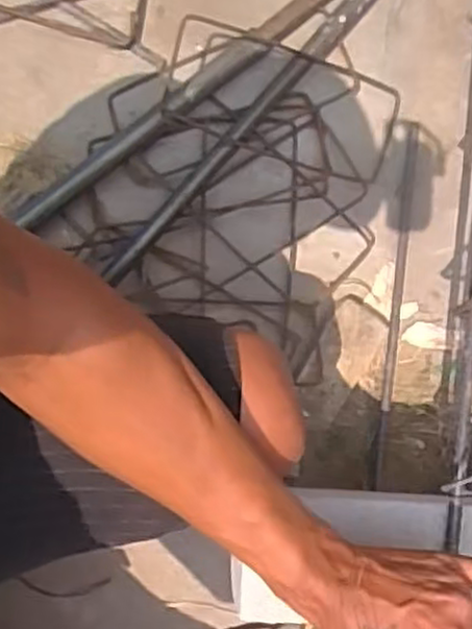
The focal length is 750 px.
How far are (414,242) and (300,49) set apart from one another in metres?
0.228

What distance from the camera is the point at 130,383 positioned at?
389mm

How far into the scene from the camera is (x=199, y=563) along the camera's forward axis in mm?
782

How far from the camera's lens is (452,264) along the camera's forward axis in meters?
0.825

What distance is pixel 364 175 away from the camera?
800mm

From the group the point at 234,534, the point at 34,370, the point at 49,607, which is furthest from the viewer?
the point at 49,607

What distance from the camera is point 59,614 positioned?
75.6 centimetres

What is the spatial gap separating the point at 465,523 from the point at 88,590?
1.328 feet

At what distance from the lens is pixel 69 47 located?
0.778 meters

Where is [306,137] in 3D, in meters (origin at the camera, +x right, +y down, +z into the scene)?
(0.071, -0.176, 0.785)

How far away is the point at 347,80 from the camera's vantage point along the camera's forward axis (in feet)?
2.529

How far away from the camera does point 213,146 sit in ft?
2.469

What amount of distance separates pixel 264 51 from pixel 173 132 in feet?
0.382

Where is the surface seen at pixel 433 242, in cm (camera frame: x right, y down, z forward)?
(21.1, -7.4, 82.2)

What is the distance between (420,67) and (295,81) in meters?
0.147

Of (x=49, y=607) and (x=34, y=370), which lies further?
(x=49, y=607)

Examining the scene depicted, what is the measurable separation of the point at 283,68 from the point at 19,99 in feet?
0.875

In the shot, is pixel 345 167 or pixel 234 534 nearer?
pixel 234 534

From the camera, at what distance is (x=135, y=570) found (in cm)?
77.0

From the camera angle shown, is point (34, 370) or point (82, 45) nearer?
point (34, 370)

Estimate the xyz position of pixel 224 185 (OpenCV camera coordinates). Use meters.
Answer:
(-0.012, -0.129, 0.784)

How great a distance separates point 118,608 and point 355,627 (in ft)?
1.270

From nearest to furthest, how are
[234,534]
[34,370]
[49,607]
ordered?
1. [34,370]
2. [234,534]
3. [49,607]
